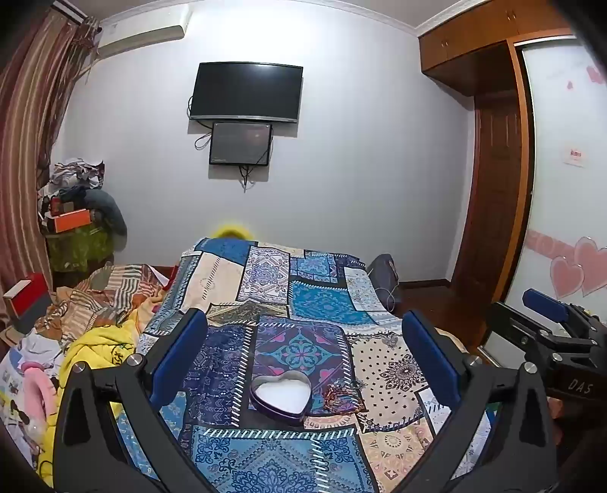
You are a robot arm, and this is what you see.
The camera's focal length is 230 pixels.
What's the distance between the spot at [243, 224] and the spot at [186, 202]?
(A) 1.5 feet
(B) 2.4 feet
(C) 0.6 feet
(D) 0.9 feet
A
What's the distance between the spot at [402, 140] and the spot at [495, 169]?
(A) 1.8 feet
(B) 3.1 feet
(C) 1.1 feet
B
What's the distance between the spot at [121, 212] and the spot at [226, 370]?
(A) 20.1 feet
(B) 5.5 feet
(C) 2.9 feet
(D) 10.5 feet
B
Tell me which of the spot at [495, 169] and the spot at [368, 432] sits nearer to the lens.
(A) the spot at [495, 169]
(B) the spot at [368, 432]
B
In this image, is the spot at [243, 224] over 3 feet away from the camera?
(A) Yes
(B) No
A
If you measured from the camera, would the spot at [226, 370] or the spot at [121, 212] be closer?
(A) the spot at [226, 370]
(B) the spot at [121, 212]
A
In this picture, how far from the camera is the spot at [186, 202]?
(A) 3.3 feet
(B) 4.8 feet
B
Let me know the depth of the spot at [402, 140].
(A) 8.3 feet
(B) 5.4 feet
B
